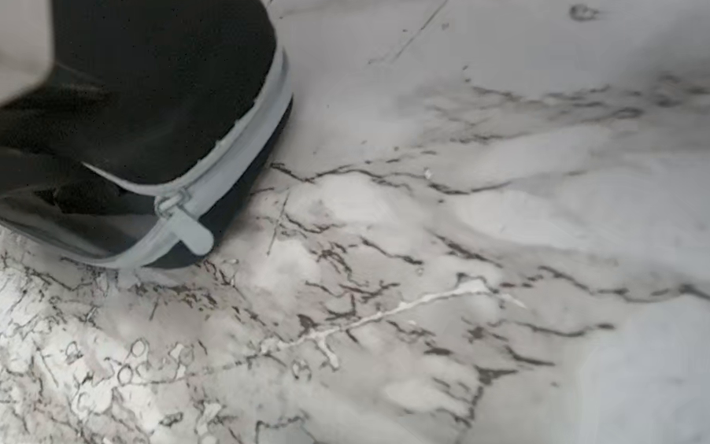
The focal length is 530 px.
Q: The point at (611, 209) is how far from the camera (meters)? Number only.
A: 0.144
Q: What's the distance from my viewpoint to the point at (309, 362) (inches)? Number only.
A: 5.5
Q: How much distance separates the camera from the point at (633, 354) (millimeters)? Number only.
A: 130
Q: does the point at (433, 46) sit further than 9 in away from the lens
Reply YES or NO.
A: NO
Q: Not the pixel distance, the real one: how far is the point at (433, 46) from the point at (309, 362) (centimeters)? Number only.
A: 9.7
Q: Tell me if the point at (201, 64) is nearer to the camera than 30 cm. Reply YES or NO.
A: YES
